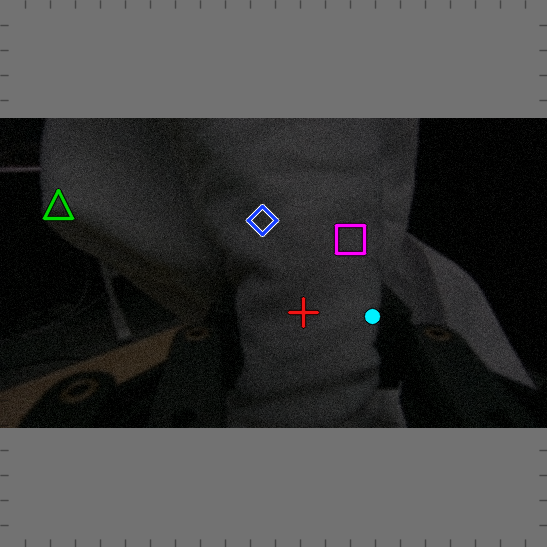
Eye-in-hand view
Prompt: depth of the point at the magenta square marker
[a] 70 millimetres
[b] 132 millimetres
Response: [a]

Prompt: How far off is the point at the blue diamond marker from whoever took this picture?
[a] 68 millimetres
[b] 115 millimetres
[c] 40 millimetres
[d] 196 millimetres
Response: [a]

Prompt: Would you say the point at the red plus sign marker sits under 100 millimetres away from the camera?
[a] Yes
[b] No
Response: [a]

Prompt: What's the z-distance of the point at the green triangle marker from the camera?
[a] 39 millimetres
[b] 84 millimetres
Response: [b]

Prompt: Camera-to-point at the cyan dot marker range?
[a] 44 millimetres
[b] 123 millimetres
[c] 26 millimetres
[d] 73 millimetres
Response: [d]

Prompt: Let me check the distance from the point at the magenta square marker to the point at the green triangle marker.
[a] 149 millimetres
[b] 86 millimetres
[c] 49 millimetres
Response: [b]

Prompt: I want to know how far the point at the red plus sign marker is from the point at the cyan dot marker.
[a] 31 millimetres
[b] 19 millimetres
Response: [b]

